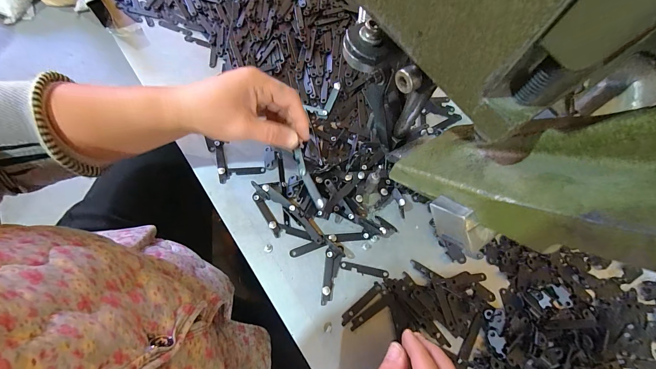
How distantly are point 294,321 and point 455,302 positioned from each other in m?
0.167

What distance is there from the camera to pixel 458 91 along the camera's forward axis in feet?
0.350

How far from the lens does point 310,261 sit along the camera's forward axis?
0.315 metres

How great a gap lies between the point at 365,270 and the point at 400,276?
0.038 m

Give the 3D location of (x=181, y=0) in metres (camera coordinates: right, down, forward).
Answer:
(-0.216, -0.271, 0.435)

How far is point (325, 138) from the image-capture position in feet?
1.210

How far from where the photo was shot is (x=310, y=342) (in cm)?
28.9

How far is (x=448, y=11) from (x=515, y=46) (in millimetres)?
24

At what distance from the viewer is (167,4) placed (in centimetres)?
43.2

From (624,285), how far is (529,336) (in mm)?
141

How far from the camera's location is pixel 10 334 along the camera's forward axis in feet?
0.520

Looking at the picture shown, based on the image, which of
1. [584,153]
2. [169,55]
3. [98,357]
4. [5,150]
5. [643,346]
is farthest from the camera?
[169,55]

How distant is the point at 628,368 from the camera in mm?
299

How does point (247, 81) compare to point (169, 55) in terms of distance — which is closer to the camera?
point (247, 81)

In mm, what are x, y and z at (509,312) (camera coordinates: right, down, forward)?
(189, 133, 308)

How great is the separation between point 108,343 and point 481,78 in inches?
10.28

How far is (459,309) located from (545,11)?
30.0 cm

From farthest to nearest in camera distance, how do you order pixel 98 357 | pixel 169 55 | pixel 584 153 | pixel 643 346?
pixel 169 55
pixel 643 346
pixel 98 357
pixel 584 153

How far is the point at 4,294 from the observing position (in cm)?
17.3

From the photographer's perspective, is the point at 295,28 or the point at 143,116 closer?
the point at 143,116

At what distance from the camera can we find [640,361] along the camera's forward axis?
0.302 metres

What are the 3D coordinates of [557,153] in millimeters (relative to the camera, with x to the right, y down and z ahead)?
(87, -12, 113)
